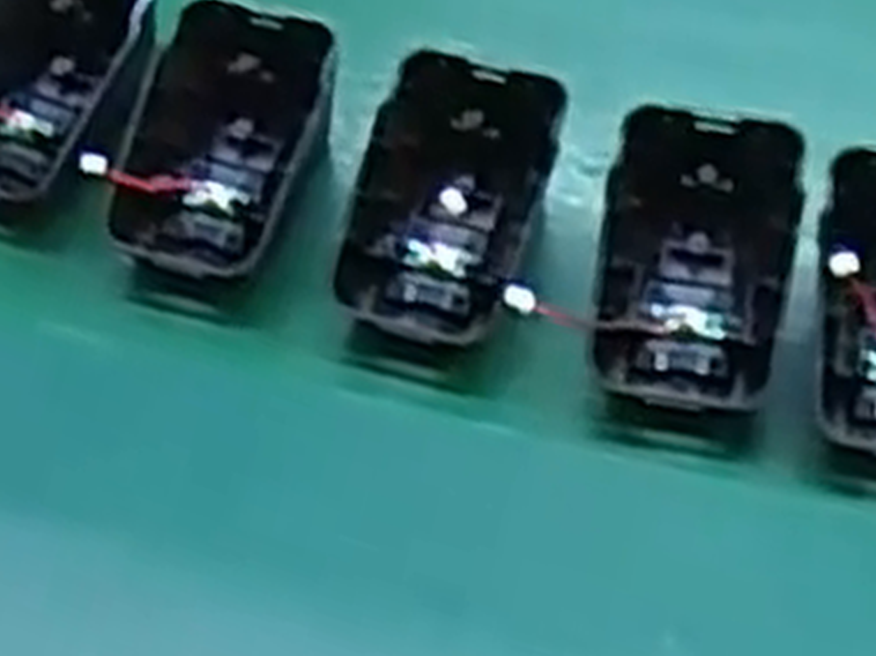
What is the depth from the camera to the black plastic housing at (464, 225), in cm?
43.7
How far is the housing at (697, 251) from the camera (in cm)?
41.8
